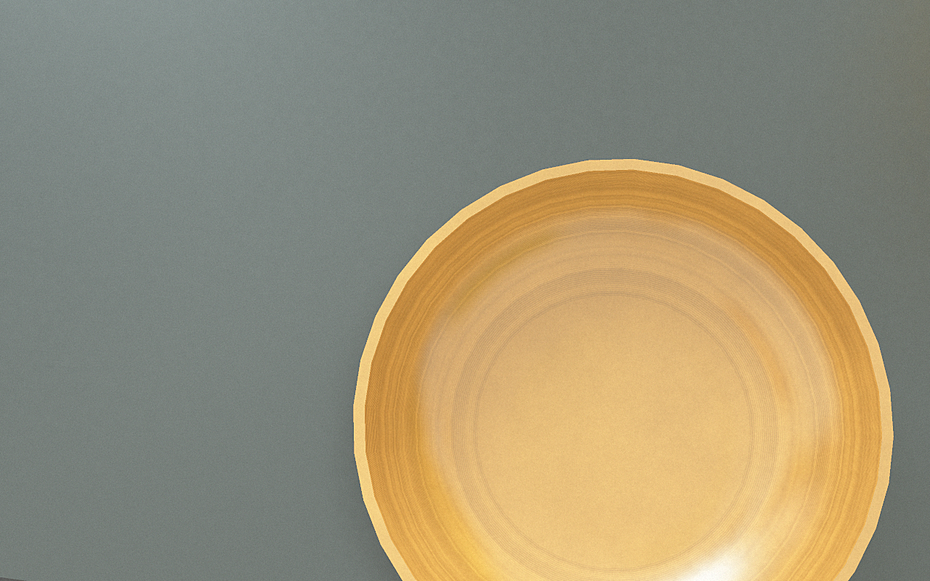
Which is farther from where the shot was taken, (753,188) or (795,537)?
(753,188)

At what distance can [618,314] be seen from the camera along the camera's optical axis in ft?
1.536

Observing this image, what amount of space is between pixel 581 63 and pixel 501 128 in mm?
31

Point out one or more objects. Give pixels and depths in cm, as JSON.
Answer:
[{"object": "bowl", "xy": [622, 390], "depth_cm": 46.4}]

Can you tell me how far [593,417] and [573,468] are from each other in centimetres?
1.5

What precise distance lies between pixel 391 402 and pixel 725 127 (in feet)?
0.425

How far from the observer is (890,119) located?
0.481m

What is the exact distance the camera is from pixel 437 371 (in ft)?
1.503

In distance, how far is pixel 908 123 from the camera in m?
0.481

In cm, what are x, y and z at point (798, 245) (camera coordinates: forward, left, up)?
(44.3, -9.0, 1.2)

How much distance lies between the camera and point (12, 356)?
1.545 ft

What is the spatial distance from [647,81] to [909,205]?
0.085 m

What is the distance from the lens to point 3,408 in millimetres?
468

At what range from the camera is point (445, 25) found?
0.487 m

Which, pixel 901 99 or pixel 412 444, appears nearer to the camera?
pixel 412 444

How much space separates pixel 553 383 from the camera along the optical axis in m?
0.465

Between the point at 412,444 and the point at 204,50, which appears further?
the point at 204,50

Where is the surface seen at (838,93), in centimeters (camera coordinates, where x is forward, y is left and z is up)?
(48.3, -11.0, 5.8)
